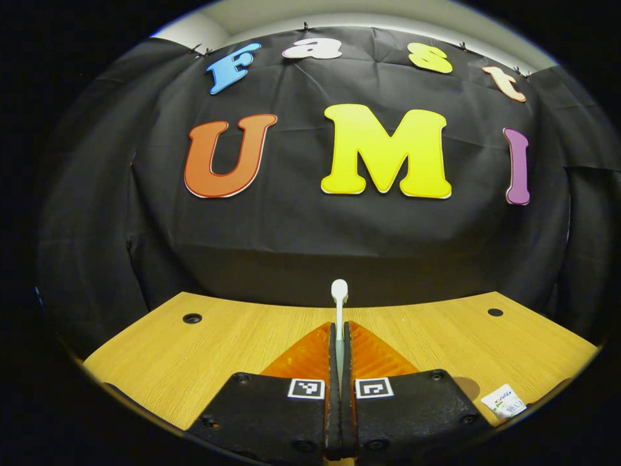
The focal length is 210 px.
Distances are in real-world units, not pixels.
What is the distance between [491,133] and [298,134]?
598 mm

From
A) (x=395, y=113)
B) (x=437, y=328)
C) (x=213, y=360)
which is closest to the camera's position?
(x=213, y=360)

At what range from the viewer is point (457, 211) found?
1.419 feet

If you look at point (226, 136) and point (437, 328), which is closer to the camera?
point (437, 328)

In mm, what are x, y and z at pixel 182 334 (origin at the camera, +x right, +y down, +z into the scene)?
(-290, 239, 333)

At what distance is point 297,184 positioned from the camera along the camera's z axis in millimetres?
490

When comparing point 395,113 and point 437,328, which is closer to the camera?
point 437,328

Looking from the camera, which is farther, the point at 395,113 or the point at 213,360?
the point at 395,113

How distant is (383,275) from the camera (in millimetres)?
478

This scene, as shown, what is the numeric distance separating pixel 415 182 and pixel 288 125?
375mm

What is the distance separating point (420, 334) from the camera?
339 mm

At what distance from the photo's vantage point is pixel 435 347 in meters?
0.28

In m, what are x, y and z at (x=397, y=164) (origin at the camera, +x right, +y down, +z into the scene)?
(0.208, -0.196, 0.452)

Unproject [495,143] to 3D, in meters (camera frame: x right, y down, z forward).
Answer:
(0.547, -0.328, 0.383)

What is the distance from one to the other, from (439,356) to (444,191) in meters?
0.43

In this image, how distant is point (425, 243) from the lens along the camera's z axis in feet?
1.48

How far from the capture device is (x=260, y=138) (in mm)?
496

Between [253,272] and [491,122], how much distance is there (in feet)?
2.99

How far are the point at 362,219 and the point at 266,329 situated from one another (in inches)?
14.15

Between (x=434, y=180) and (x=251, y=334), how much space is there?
589 mm

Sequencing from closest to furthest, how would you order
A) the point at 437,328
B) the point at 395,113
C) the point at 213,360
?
the point at 213,360
the point at 437,328
the point at 395,113

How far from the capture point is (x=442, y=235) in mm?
445

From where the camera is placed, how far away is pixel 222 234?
1.662 feet
